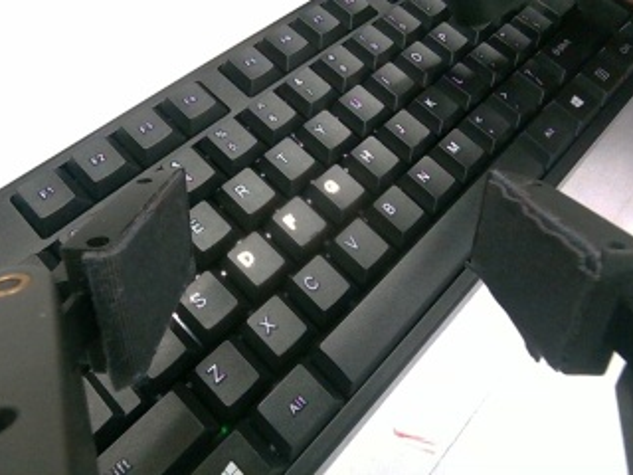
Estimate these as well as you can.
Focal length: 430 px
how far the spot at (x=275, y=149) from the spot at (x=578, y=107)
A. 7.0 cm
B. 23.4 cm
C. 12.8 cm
C. 12.8 cm
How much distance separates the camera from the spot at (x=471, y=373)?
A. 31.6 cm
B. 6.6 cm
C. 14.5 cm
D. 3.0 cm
C. 14.5 cm
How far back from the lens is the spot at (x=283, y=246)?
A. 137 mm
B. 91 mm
A. 137 mm
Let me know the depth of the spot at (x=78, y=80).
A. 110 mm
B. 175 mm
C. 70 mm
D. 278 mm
B. 175 mm
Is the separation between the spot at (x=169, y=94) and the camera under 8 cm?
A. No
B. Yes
A. No
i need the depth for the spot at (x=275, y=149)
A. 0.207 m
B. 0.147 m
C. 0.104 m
B. 0.147 m
